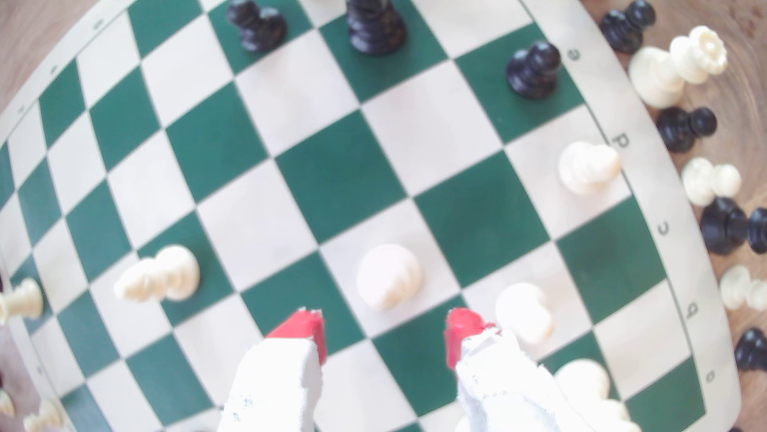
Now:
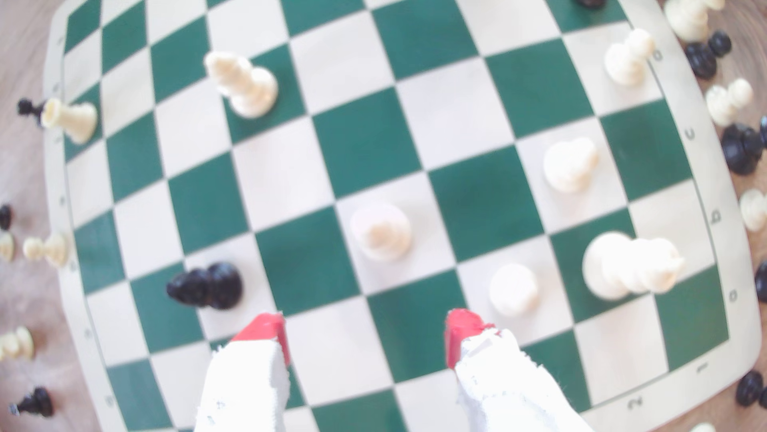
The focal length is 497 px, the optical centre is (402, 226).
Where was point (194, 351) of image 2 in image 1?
out of view
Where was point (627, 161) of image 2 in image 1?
[590, 282]
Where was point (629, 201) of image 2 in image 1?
[594, 323]
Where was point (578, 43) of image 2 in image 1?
[524, 150]
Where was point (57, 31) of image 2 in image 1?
out of view
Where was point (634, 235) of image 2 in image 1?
[600, 355]
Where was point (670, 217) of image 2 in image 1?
[640, 326]
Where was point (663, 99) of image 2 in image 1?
[630, 195]
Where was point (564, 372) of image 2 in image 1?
out of view
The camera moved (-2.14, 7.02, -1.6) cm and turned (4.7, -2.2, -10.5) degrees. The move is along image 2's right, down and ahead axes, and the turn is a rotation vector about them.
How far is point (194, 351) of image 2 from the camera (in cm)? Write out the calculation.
Same point in image 1: out of view, so can't triangulate
Depth by eye ≈ 18.7 cm
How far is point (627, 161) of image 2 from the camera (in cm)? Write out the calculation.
Same point in image 1: (590, 282)
Lens distortion: too large to triangulate
Depth by eye ≈ 17.3 cm
